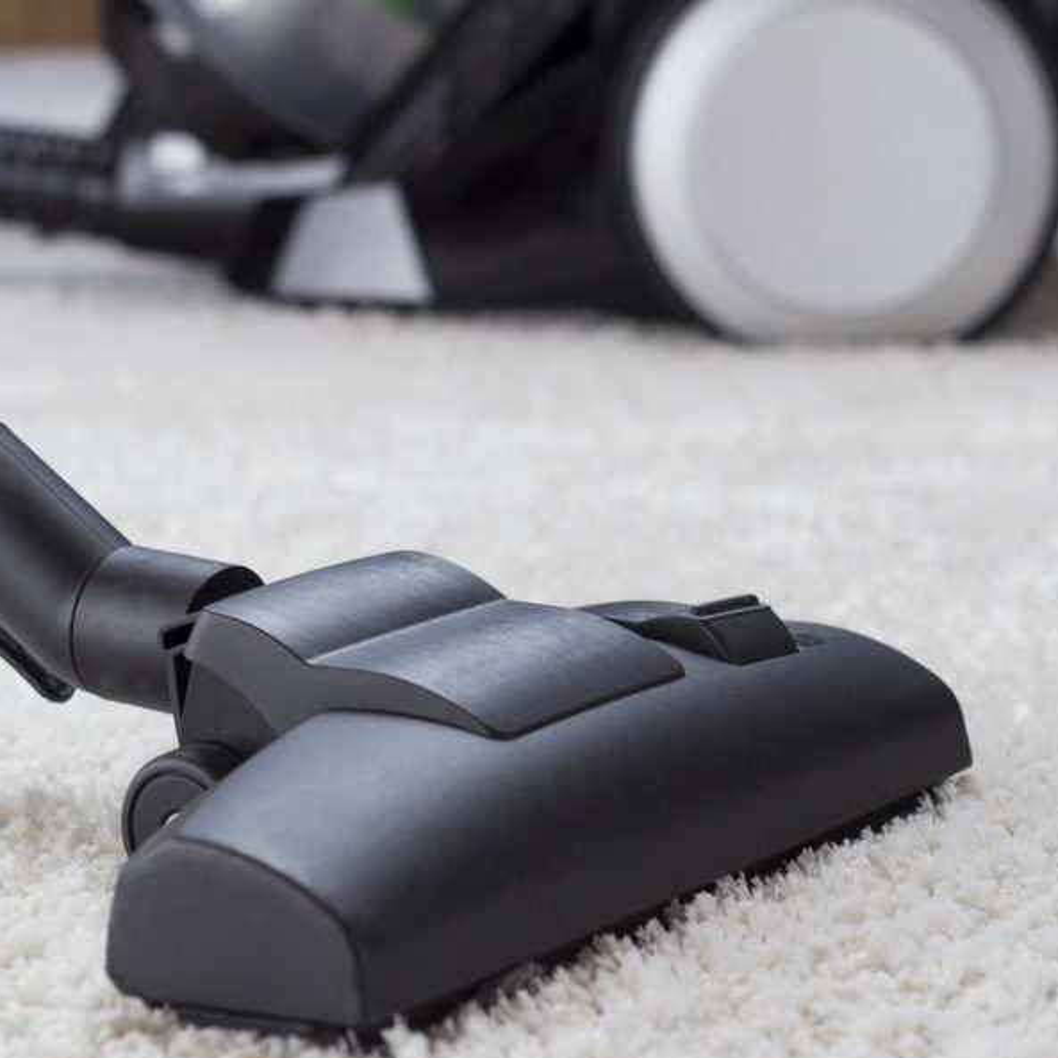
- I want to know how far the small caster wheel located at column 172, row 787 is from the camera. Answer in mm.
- Roughly 775 mm from the viewpoint.
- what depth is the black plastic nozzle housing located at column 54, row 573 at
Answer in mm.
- Close to 816 mm.
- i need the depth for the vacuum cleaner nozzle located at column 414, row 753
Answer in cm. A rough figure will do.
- Maybe 73 cm.
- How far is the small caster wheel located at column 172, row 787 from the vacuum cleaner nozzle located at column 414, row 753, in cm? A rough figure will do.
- 8 cm
